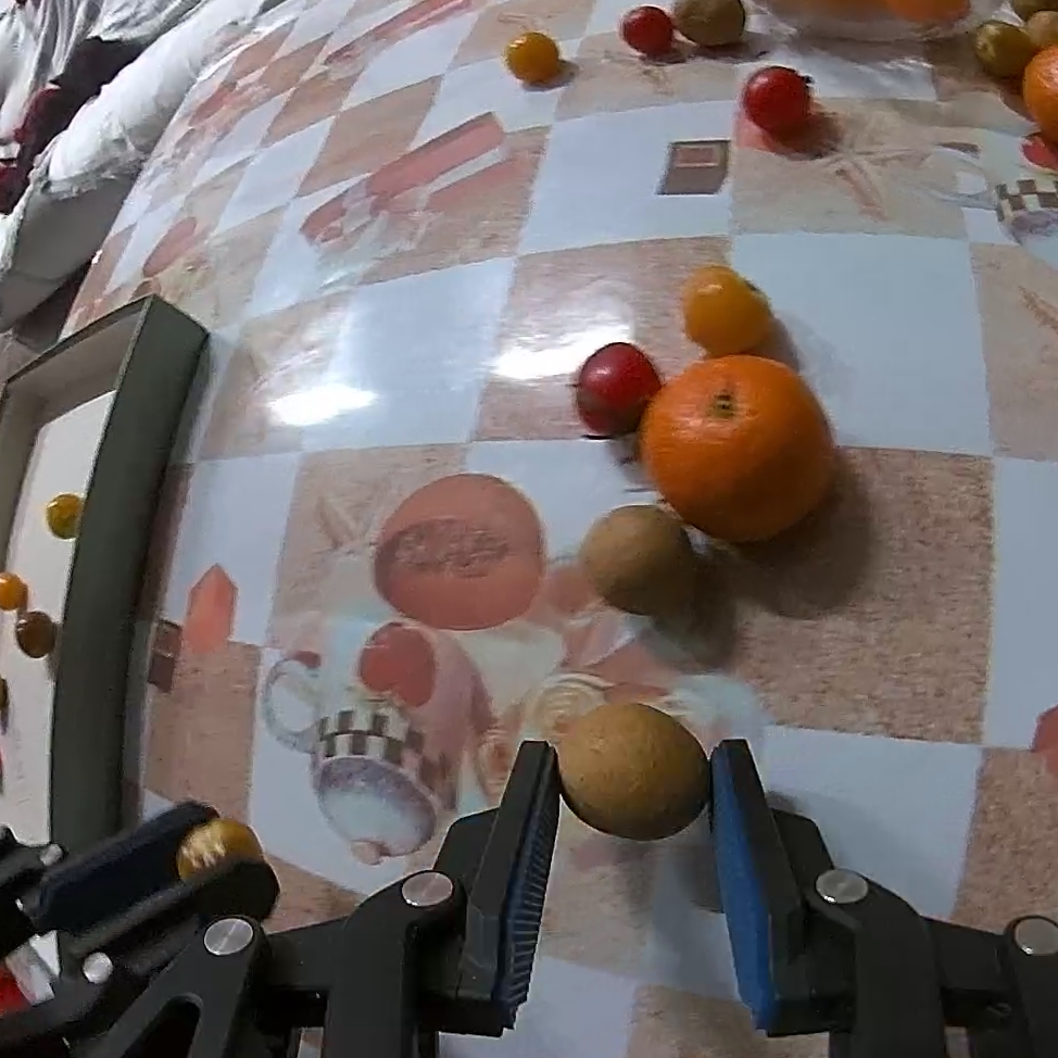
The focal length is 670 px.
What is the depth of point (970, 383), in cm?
13.7
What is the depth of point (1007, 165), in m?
0.141
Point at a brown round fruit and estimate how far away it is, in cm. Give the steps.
Pixel: (634, 770)
Endpoints: (624, 701), (644, 841)
Size in the image = sqrt((644 - 624)**2 + (841 - 701)**2) = 141 px
True size ~ 2.5 cm
Depth = focal length * true size / size in the image = 670 * 2.5 / 141 = 11.9 cm
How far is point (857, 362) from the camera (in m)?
0.146
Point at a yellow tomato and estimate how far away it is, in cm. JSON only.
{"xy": [726, 309], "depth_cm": 14.0}
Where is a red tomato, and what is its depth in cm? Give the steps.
Pixel: (614, 380)
Endpoints: (587, 434), (637, 346)
Size in the image = sqrt((637 - 587)**2 + (434 - 346)**2) = 101 px
True size ~ 2.3 cm
Depth = focal length * true size / size in the image = 670 * 2.3 / 101 = 15.3 cm
